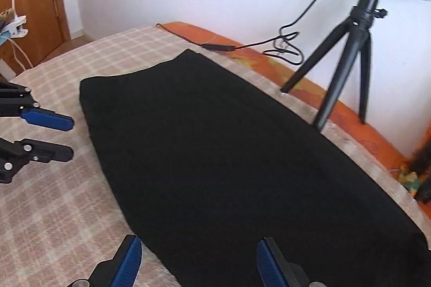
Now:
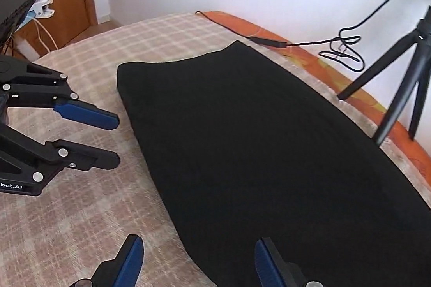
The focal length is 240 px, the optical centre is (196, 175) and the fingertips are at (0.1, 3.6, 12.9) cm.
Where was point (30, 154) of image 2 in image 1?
[3, 150]
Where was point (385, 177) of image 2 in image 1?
[329, 162]
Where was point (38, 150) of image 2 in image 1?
[9, 147]
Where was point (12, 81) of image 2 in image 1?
out of view
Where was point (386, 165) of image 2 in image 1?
[329, 150]
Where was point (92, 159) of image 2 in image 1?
[50, 153]
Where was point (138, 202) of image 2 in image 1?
[95, 193]
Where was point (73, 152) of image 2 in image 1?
[36, 148]
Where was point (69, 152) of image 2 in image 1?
[32, 148]
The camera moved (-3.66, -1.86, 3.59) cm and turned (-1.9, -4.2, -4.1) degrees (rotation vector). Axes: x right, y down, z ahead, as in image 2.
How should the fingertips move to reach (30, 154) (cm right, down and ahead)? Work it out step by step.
In image 1: (3, 150)
Lens distortion: too large to triangulate
Estimated depth ≈ 12.7 cm
Right of the camera ≈ -10.7 cm
Down from the camera ≈ -1.4 cm
From the fingertips = (right, down, depth) - fingertips = (-10.7, -1.4, 12.7) - (0.1, 3.6, 12.9) = (-10.8, -5.0, -0.2) cm
Between the fingers? no
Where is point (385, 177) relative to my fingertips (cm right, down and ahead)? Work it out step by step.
In image 1: (329, 162)
Lens distortion: too large to triangulate
Estimated depth ≈ 19.3 cm
Right of the camera ≈ 19.8 cm
Down from the camera ≈ 0.1 cm
From the fingertips = (right, down, depth) - fingertips = (19.8, 0.1, 19.3) - (0.1, 3.6, 12.9) = (19.7, -3.5, 6.4) cm
Between the fingers? no
